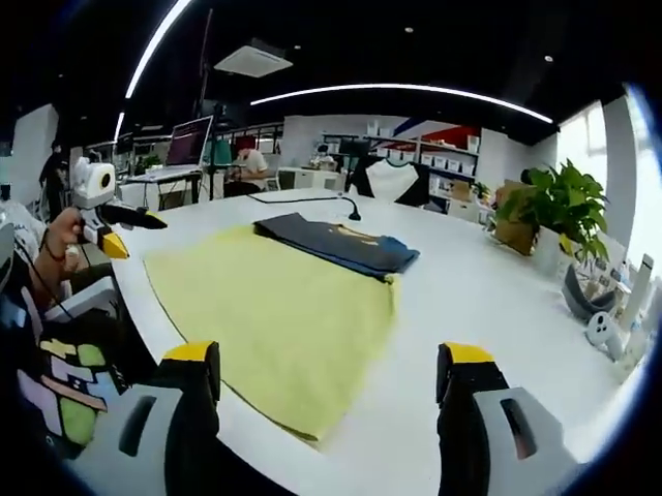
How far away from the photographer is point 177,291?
0.22m

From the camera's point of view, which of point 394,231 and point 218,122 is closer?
point 394,231

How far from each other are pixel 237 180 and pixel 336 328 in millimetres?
2688

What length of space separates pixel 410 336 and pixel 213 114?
2.28 meters

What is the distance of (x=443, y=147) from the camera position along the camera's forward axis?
4132mm

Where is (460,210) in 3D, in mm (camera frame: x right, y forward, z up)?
(1738, 2452, 486)

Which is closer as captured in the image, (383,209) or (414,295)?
(414,295)

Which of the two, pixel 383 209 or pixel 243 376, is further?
pixel 383 209

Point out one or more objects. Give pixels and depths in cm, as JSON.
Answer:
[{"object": "dark shirt", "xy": [341, 245], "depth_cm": 42.4}]

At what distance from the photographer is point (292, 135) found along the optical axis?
595.2 centimetres

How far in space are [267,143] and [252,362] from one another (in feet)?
23.12

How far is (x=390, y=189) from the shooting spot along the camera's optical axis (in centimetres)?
119.3

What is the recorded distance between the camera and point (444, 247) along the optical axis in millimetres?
498

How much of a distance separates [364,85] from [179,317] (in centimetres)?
438.8

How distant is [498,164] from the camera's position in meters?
3.53

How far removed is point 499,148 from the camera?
3425mm

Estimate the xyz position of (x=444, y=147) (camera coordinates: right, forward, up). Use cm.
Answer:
(266.7, 411.7, 230.1)

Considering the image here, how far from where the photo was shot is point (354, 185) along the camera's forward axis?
1.27 meters
